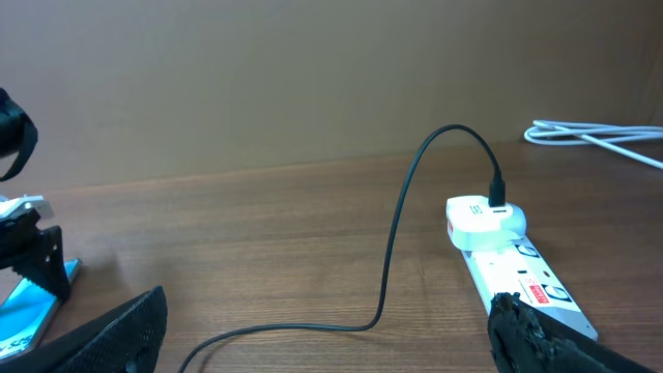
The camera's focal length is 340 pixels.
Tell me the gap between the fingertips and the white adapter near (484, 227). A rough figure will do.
Roughly 268 mm
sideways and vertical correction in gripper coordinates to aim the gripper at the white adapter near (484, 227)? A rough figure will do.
Right: 147 mm / down: 97 mm
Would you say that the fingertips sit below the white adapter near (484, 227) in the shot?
Yes
